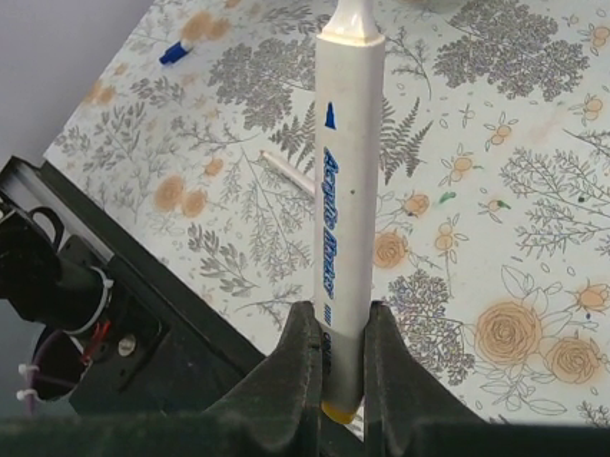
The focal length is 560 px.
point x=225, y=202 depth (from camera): 51.6 centimeters
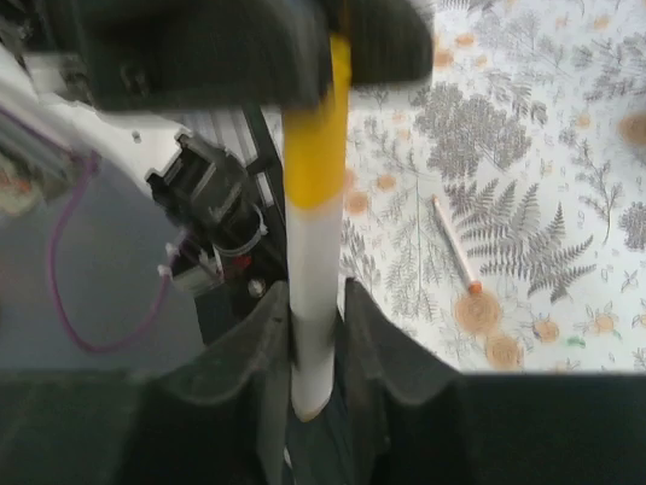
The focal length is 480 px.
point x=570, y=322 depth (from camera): 38.5 centimeters
